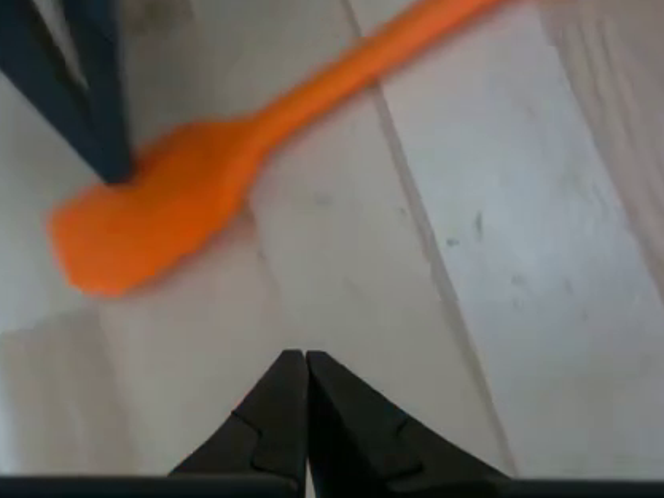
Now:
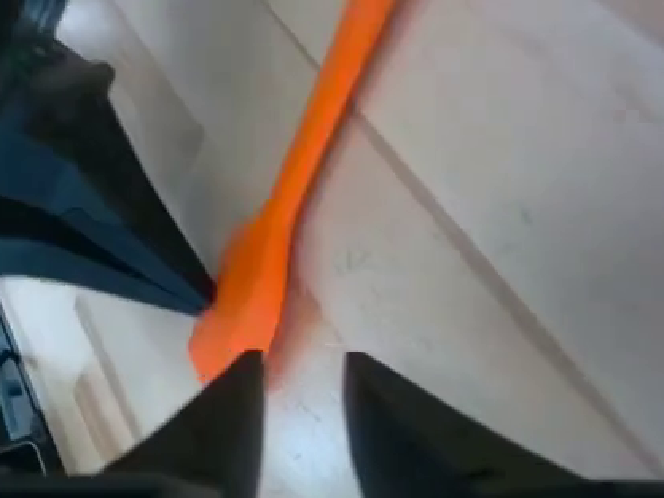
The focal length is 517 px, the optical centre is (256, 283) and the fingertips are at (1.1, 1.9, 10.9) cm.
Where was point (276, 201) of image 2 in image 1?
[260, 122]
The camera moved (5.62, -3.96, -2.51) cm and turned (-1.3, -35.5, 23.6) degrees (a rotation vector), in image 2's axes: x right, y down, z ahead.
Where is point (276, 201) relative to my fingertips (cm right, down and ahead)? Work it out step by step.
Same point in image 1: (260, 122)
Lens distortion: small
With the camera's turn undone = (260, 122) rotated by (1.3, 35.5, -23.6) degrees = (530, 19)
Parallax in x = 530 − 276 = 254 px
Pixels from centre = 530 − 256 = 274 px
Depth = (focal length × move right − pixels from centre × move ahead) ÷ parallax = (517 × 5.62 − 274 × (-2.51)) ÷ 254 = (2905.54 − (-687.74)) ÷ 254 = 3593.28 ÷ 254 = 14.1 cm
Right of the camera = (x − centre x) × depth ÷ focal length = (276 − 256) × 14.1 ÷ 517 = 0.5 cm
Down from the camera = (y − centre y) × depth ÷ focal length = (201 − 283) × 14.1 ÷ 517 = -2.2 cm
From the fingertips = (right, down, depth) − fingertips = (0.5, -2.2, 14.1) − (1.1, 1.9, 10.9) = (-0.6, -4.1, 3.2) cm
Between the fingers? no
